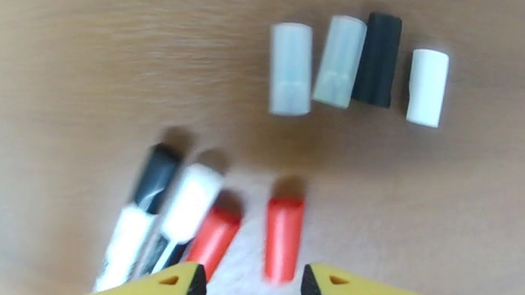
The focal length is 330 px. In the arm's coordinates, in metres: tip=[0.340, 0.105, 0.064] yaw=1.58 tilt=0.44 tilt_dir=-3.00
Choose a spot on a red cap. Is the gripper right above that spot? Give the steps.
Red cap: at (285, 211)
Where the gripper would land: (273, 221)
Error right in the picture ≈ 0.005 m
Error up in the picture ≈ 0.004 m
Picture right, in the arm's axes = (cos(yaw), sin(yaw)) = (cos(1.58), sin(1.58)) = (-0.009, 1.000)
Picture up, in the arm's axes = (-sin(yaw), cos(yaw)) = (-1.000, -0.009)
Move = error right * picture right + error up * picture up = 0.005 * (-0.009, 1.000) + 0.004 * (-1.000, -0.009) = (-0.004, 0.005) m
New position = tip + move = (0.340, 0.105) + (-0.004, 0.005) = (0.336, 0.110) m
Distance to move = sqrt((-0.004)^2 + 0.005^2) = 0.006 m
Lined up (within 0.02 m)? 0.006 < 0.02, so yes
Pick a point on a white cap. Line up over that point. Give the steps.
White cap: at (346, 32)
Where the gripper would land: (273, 221)
Error right in the picture ≈ 0.030 m
Error up in the picture ≈ 0.077 m
Picture right, in the arm's axes = (cos(yaw), sin(yaw)) = (cos(1.58), sin(1.58)) = (-0.009, 1.000)
Picture up, in the arm's axes = (-sin(yaw), cos(yaw)) = (-1.000, -0.009)
Move = error right * picture right + error up * picture up = 0.030 * (-0.009, 1.000) + 0.077 * (-1.000, -0.009) = (-0.077, 0.029) m
New position = tip + move = (0.340, 0.105) + (-0.077, 0.029) = (0.263, 0.134) m
Distance to move = sqrt((-0.077)^2 + 0.029^2) = 0.082 m
Lined up already (within 0.02 m)? 0.082 >= 0.02, so no
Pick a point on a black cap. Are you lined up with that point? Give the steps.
Black cap: at (379, 57)
Where the gripper would land: (273, 221)
Error right in the picture ≈ 0.044 m
Error up in the picture ≈ 0.067 m
Picture right, in the arm's axes = (cos(yaw), sin(yaw)) = (cos(1.58), sin(1.58)) = (-0.009, 1.000)
Picture up, in the arm's axes = (-sin(yaw), cos(yaw)) = (-1.000, -0.009)
Move = error right * picture right + error up * picture up = 0.044 * (-0.009, 1.000) + 0.067 * (-1.000, -0.009) = (-0.067, 0.043) m
New position = tip + move = (0.340, 0.105) + (-0.067, 0.043) = (0.273, 0.148) m
Distance to move = sqrt((-0.067)^2 + 0.043^2) = 0.080 m
Lined up (within 0.02 m)? 0.080 >= 0.02, so no
